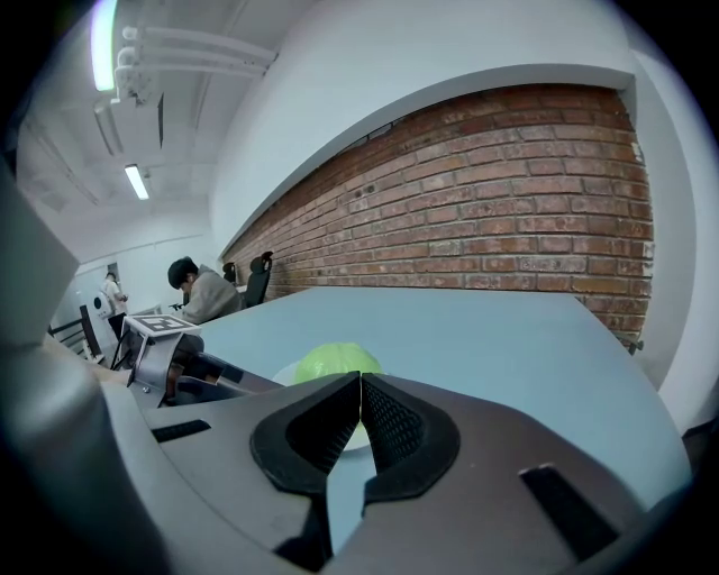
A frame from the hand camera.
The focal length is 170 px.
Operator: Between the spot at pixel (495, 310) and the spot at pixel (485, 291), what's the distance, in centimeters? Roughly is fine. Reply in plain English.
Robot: Straight-line distance, the spot at pixel (495, 310) to the spot at pixel (485, 291): 16 centimeters.
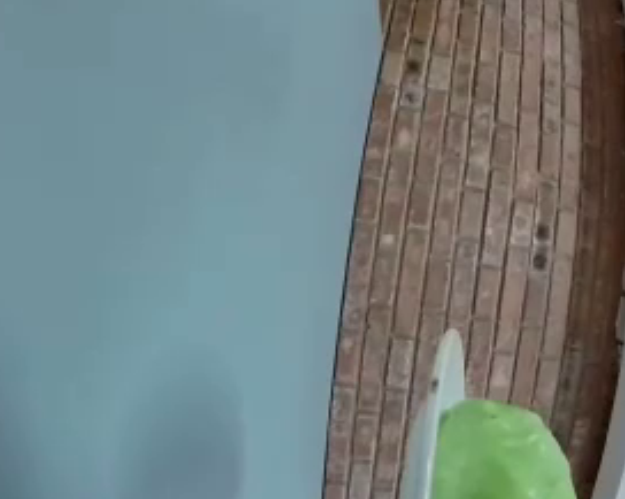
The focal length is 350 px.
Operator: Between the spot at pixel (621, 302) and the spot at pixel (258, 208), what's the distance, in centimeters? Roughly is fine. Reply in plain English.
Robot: Straight-line distance, the spot at pixel (621, 302) to the spot at pixel (258, 208): 81 centimeters.
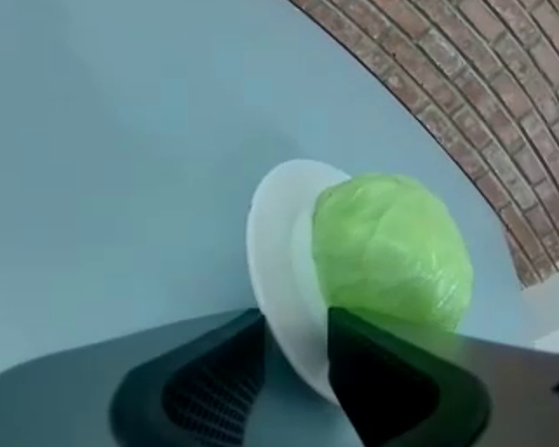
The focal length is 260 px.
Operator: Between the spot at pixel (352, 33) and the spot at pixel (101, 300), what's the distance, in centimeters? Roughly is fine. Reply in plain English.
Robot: Straight-line distance, the spot at pixel (352, 33) to the spot at pixel (101, 300): 63 centimeters.
